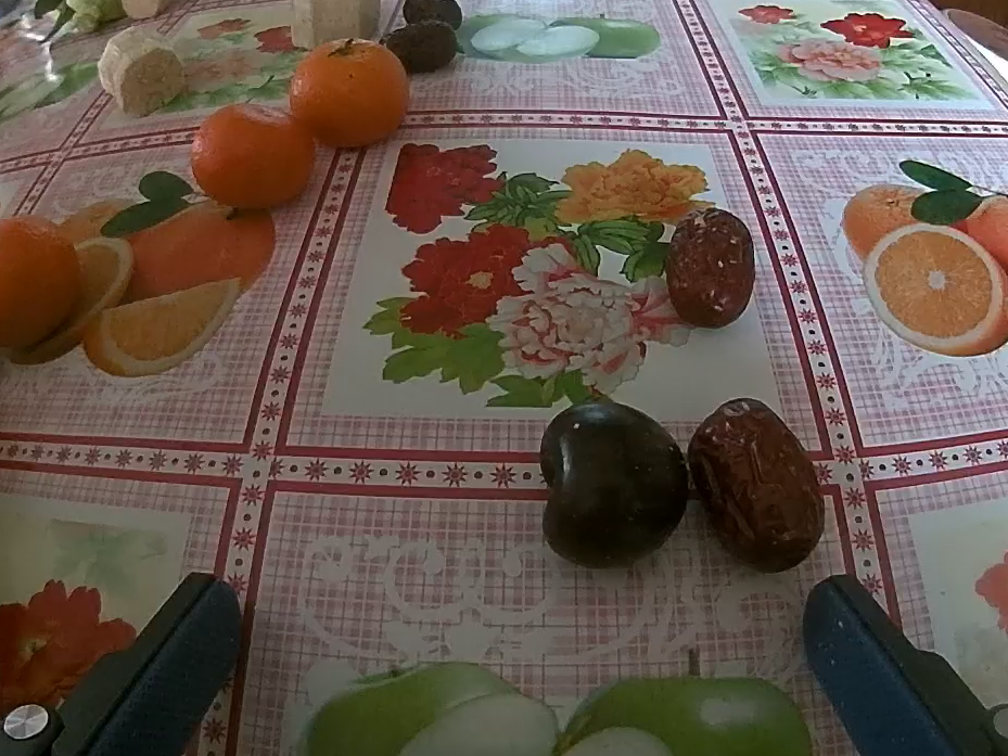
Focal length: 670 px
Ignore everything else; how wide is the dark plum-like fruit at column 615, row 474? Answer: 2.4 centimeters or so.
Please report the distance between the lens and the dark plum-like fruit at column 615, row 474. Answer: Approximately 10.6 centimeters.
